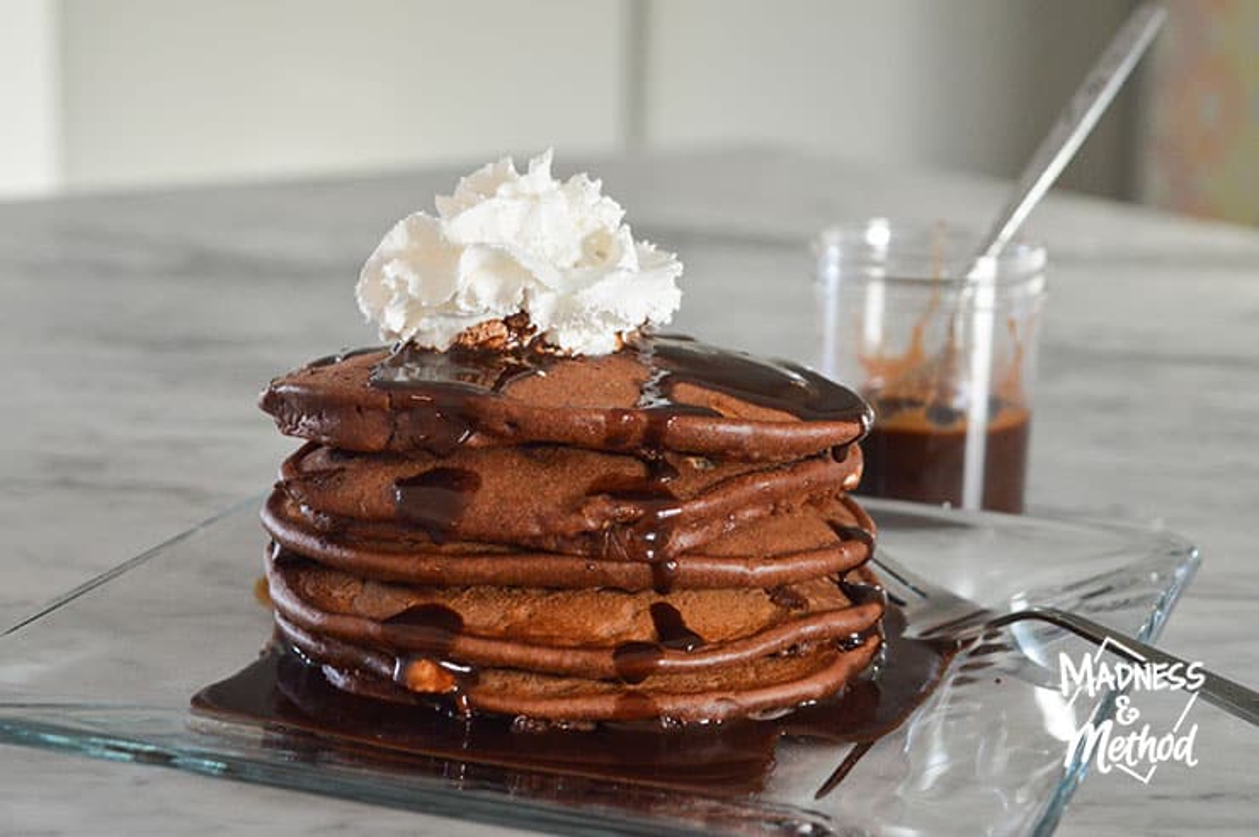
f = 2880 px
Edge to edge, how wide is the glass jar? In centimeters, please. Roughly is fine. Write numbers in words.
six centimetres

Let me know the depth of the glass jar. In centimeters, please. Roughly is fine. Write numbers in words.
seventy-six centimetres

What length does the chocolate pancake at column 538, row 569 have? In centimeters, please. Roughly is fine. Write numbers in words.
eleven centimetres

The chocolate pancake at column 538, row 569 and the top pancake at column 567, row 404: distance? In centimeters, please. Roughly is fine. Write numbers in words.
three centimetres

